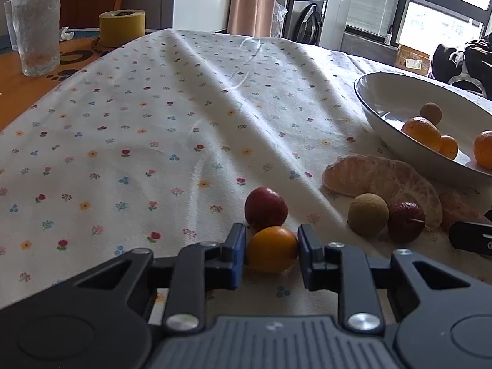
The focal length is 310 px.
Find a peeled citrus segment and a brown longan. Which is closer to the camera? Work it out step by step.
Peeled citrus segment: pixel (381, 178), depth ≈ 21.4 cm
Brown longan: pixel (368, 214), depth ≈ 17.9 cm
Comparison: 17.9 < 21.4
Answer: brown longan
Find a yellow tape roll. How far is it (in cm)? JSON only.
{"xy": [123, 27], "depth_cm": 41.5}
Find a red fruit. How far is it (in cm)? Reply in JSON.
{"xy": [265, 207], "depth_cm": 17.0}
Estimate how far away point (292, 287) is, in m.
0.149
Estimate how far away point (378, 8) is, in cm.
254.4
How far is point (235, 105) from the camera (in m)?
0.276
